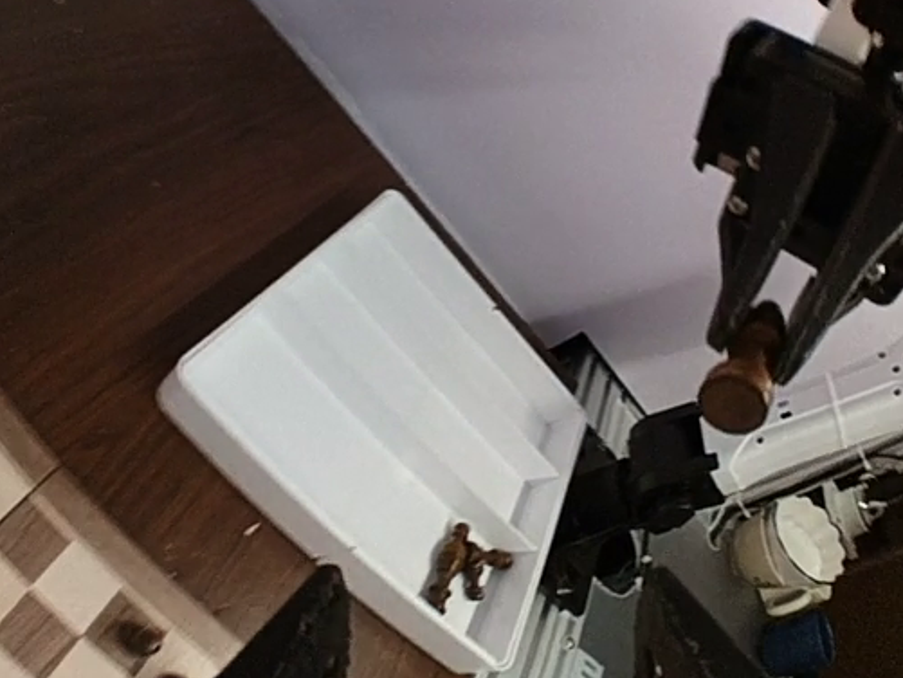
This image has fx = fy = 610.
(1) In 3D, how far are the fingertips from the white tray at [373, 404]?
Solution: 0.317m
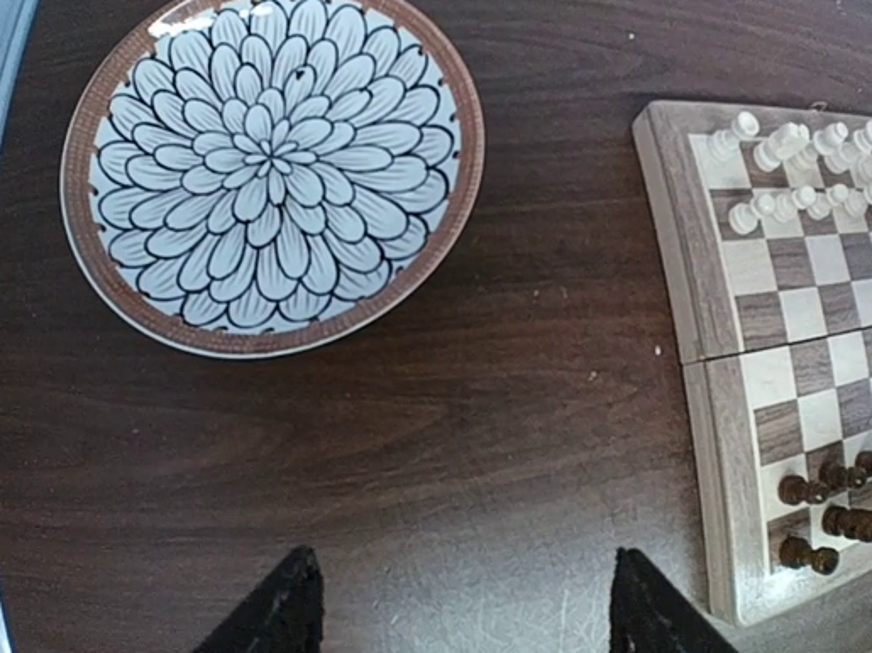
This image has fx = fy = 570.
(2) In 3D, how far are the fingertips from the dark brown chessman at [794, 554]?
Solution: 0.234m
